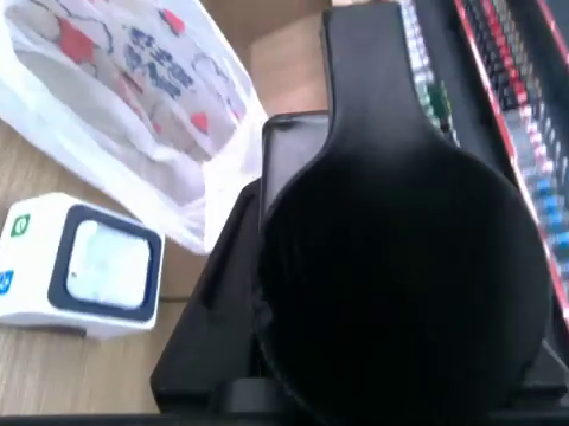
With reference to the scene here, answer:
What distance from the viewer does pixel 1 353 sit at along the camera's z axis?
0.998 feet

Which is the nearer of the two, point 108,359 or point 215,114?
point 108,359

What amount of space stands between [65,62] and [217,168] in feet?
0.650

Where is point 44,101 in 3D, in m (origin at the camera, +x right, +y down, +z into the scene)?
(-0.214, -0.100, 0.348)

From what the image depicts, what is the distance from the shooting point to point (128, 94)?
0.472m

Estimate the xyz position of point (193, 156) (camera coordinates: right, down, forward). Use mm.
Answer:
(-121, -76, 523)

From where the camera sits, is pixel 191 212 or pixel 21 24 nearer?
pixel 21 24

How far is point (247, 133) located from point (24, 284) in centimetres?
27.4

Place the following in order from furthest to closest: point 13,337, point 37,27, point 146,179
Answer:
1. point 146,179
2. point 37,27
3. point 13,337

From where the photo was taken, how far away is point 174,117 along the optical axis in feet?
1.735

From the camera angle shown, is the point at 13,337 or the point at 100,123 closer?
the point at 13,337

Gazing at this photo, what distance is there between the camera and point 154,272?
37.2 centimetres

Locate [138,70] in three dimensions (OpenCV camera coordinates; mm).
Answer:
(-177, -173, 471)

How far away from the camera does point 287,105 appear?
2.459 ft

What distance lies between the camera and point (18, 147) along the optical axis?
34.9cm

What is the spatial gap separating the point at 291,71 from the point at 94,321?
0.619 metres

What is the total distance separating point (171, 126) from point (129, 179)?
0.450 feet

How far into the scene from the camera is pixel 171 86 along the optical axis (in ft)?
1.654

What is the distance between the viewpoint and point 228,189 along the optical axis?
0.483m

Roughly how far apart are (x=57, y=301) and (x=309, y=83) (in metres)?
0.594

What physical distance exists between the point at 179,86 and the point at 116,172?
0.537ft

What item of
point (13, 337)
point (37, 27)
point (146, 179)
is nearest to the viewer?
point (13, 337)

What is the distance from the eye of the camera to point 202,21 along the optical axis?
391mm
